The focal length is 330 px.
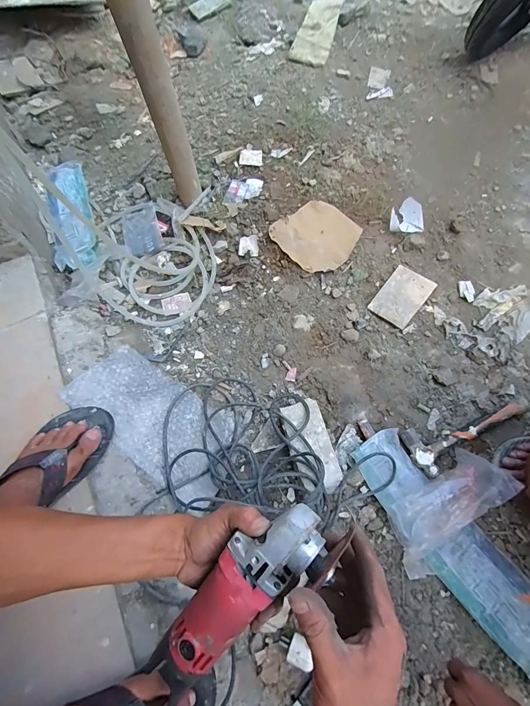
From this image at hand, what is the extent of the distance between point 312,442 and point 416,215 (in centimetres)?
65.2

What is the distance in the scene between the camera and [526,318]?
0.732 metres

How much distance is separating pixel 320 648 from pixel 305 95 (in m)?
1.330

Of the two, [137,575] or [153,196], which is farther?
[153,196]

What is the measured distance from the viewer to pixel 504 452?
632 millimetres

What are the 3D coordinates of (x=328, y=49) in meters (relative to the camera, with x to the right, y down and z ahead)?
(0.224, -1.073, 1.174)

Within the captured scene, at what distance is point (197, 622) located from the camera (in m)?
0.327

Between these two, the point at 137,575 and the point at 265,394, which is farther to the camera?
the point at 265,394

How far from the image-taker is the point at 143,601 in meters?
0.484

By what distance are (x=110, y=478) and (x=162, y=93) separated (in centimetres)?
70.9

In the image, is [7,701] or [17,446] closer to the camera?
[7,701]

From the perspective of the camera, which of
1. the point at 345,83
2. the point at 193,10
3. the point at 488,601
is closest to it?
the point at 488,601

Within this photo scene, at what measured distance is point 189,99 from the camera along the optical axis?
3.615ft

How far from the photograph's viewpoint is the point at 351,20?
4.041 feet

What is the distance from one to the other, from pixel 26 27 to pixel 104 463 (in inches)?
62.73

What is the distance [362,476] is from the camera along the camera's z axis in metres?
0.617

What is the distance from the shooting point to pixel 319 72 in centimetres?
113.3

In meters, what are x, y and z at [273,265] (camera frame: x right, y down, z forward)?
(0.021, -0.222, 0.839)

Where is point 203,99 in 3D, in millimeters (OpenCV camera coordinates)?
(-203, -835, 1093)

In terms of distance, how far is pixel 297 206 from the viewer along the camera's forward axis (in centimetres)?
88.3

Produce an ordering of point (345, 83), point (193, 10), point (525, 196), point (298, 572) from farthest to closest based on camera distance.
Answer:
point (193, 10), point (345, 83), point (525, 196), point (298, 572)

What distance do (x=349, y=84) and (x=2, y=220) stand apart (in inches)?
43.76

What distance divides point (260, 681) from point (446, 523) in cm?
38.3
